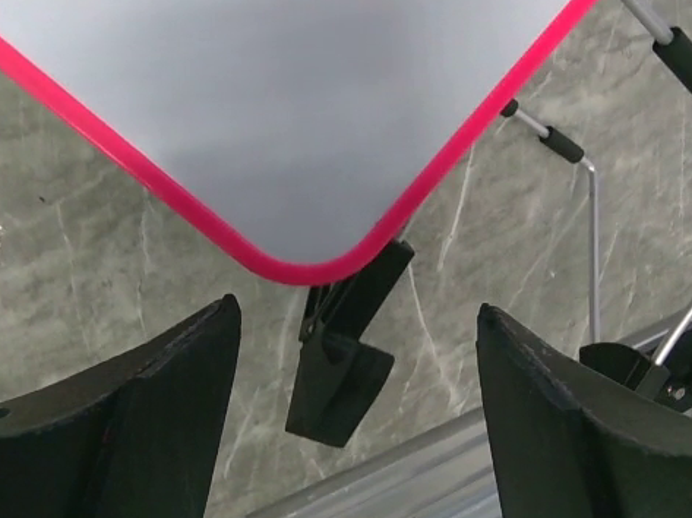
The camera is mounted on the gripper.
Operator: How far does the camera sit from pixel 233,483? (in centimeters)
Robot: 30.2 cm.
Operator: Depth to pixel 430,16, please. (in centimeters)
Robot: 14.5 cm.
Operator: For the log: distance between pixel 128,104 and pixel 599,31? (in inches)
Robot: 10.3 in.
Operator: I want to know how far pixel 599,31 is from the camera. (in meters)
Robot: 0.297 m.
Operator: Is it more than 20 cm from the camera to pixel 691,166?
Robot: Yes.
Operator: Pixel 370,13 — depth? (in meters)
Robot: 0.142 m.
